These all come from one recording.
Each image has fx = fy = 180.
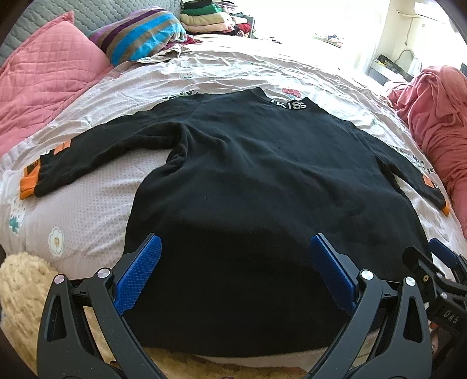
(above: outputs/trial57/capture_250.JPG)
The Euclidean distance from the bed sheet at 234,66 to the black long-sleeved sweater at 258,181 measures 0.510 m.
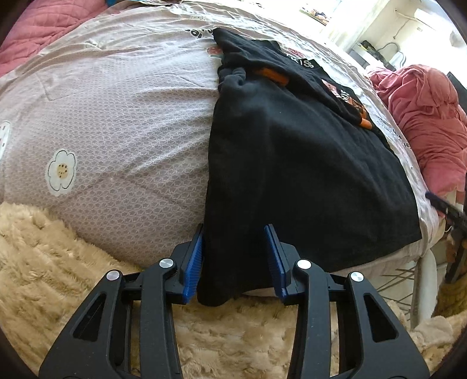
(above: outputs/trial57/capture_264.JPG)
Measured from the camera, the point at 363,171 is 0.182 m away.
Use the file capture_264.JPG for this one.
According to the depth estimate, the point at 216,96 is 0.165 m from the camera.
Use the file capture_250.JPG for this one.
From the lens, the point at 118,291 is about 0.058 m away.
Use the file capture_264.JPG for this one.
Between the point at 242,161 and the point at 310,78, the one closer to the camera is the point at 242,161.
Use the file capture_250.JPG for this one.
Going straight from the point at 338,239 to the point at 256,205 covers 0.099 m.
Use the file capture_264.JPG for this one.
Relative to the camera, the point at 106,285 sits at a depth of 0.056 m.
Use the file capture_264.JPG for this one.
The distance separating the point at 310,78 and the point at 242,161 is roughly 0.272 m.
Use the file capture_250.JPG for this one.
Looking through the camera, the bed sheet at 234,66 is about 0.511 m away.
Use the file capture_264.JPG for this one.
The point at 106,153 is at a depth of 0.107 m.
